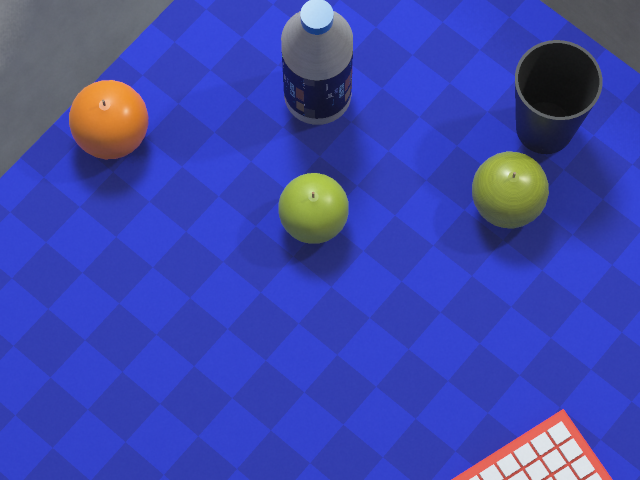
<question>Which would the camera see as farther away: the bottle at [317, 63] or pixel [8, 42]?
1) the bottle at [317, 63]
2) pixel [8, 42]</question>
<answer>2) pixel [8, 42]</answer>
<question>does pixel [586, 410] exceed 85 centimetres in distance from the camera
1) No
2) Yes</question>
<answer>2) Yes</answer>
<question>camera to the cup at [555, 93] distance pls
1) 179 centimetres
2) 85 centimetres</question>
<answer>1) 179 centimetres</answer>
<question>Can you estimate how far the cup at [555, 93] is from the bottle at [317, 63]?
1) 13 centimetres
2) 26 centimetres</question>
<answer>2) 26 centimetres</answer>
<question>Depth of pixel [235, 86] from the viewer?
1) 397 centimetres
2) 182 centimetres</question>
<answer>2) 182 centimetres</answer>
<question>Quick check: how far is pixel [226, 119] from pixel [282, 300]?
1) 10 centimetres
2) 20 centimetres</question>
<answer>2) 20 centimetres</answer>
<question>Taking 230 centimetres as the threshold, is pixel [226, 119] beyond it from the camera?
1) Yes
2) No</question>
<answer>2) No</answer>
